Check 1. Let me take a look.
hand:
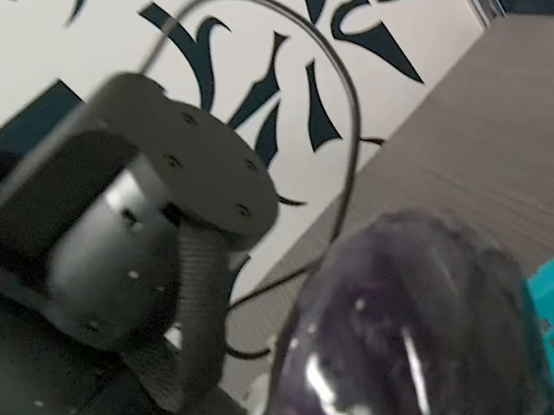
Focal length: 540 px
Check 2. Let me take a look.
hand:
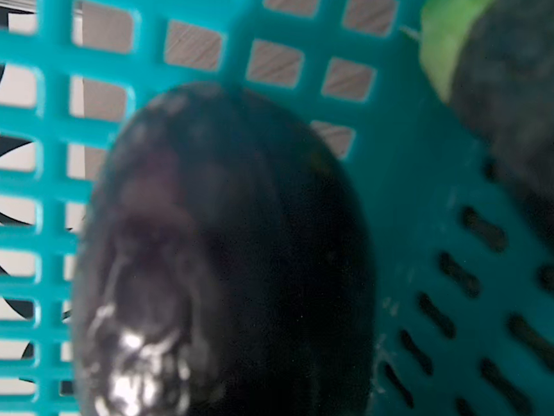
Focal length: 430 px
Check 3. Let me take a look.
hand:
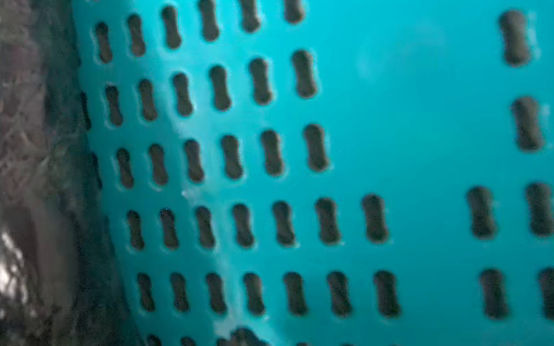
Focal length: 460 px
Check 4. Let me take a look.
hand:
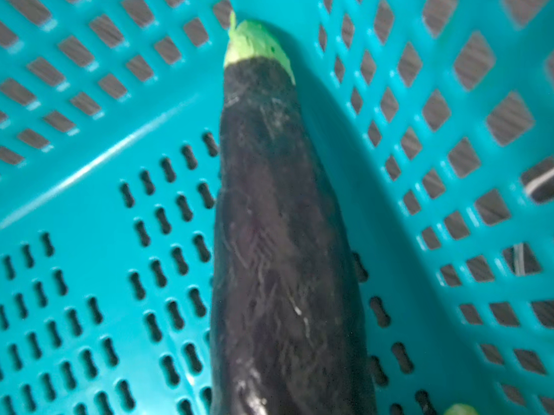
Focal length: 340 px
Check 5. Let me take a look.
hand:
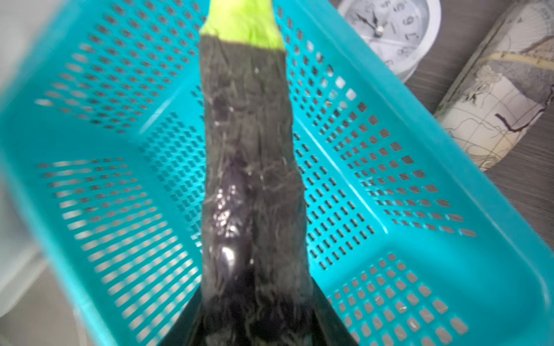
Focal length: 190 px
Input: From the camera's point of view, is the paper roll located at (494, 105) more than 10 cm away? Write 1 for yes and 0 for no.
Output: 1
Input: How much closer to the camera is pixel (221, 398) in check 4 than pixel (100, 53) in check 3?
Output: 4.5 cm
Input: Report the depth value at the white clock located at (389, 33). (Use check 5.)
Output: 16.5 cm
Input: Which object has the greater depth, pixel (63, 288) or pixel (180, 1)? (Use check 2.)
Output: pixel (63, 288)
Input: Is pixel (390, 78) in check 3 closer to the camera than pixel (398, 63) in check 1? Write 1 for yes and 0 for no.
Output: 1
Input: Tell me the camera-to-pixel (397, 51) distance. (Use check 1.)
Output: 72.8 cm
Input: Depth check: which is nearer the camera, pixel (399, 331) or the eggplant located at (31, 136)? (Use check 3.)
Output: the eggplant located at (31, 136)
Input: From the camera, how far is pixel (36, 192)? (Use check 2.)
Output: 7.4 cm
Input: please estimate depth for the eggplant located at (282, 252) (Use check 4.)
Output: 7.1 cm
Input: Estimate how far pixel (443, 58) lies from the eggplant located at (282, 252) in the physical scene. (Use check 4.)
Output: 4.6 cm
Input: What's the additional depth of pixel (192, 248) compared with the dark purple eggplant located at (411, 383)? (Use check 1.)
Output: 10.6 cm
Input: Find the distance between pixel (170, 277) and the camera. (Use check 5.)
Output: 20.4 cm
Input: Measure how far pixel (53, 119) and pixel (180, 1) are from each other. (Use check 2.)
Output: 2.8 cm
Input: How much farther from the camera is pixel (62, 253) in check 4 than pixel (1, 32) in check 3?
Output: 4.6 cm
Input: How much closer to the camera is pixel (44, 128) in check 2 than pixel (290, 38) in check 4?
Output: 4.3 cm
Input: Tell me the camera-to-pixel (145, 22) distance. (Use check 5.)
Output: 17.3 cm
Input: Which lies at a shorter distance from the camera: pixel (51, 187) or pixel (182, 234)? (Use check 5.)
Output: pixel (51, 187)
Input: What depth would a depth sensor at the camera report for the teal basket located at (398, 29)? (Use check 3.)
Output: 10.4 cm
